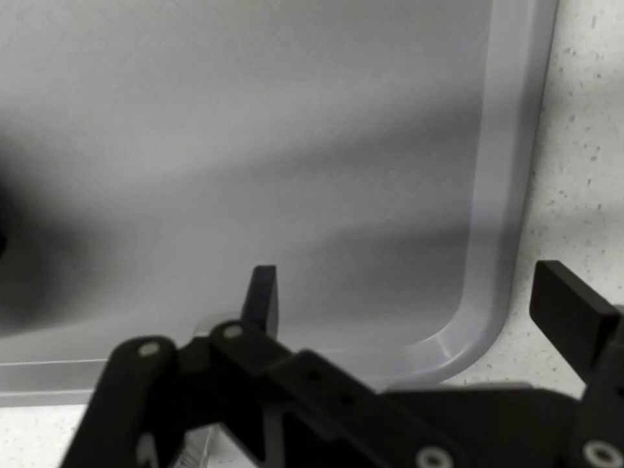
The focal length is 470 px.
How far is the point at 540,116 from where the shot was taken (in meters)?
0.224

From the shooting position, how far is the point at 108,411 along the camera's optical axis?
8.7 centimetres

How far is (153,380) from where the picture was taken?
96 millimetres

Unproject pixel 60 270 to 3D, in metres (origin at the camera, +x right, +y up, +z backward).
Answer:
(-0.137, -0.020, -0.260)

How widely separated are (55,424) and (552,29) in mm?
364

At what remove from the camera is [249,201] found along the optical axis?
24.1cm

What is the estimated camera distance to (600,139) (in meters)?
0.229

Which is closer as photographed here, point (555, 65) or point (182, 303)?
point (555, 65)

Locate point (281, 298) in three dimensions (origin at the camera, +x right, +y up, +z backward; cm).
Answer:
(-1.7, -3.6, -26.9)

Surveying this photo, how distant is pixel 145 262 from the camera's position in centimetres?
25.7

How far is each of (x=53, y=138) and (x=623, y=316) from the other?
0.236 metres

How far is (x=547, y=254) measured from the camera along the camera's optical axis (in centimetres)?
25.9

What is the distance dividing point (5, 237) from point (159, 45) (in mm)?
133

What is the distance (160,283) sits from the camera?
263mm

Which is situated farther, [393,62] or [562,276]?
[393,62]

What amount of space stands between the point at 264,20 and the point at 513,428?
0.181 m

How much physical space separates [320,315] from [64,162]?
0.510 feet

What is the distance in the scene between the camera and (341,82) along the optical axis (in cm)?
21.4

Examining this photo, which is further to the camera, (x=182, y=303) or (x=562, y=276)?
(x=182, y=303)

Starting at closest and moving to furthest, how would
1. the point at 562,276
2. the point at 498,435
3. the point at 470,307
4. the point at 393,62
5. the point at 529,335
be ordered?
the point at 498,435
the point at 562,276
the point at 393,62
the point at 470,307
the point at 529,335

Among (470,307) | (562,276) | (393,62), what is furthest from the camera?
(470,307)

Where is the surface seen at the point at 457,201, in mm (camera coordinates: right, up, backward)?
(74, 17, -241)

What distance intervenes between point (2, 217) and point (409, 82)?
214 millimetres
